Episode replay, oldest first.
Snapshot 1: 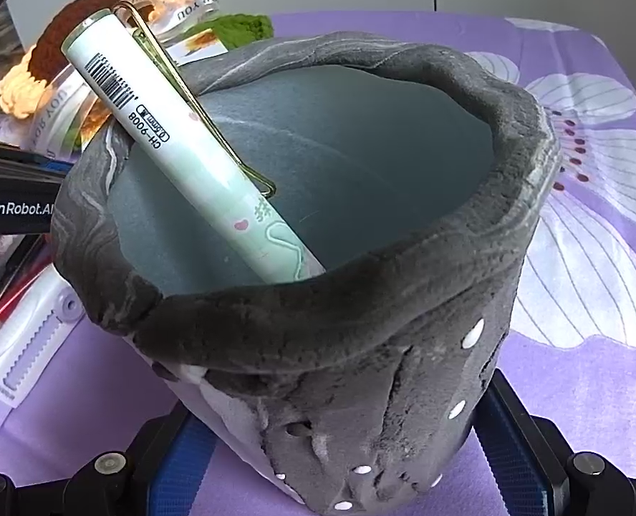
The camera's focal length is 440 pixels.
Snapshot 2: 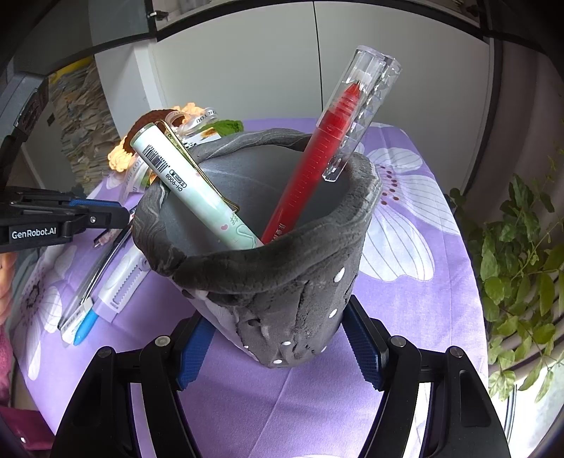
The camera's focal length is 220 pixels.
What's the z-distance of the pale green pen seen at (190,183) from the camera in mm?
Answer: Around 60 mm
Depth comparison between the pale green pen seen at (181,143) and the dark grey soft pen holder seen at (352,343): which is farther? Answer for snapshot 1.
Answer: The pale green pen
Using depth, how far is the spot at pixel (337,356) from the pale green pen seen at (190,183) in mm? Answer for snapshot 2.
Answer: Around 114 mm
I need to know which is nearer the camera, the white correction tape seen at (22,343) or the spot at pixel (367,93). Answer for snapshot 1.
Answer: The spot at pixel (367,93)
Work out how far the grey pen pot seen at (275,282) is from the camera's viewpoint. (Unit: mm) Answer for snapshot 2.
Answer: Around 41 mm
